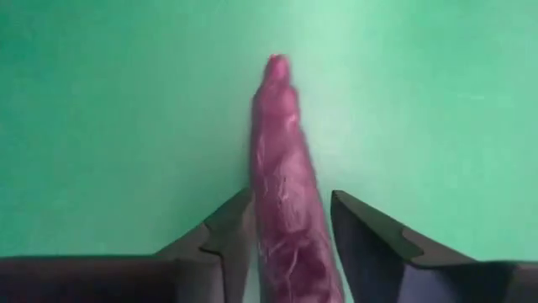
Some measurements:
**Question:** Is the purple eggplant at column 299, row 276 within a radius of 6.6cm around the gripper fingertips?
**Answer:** yes

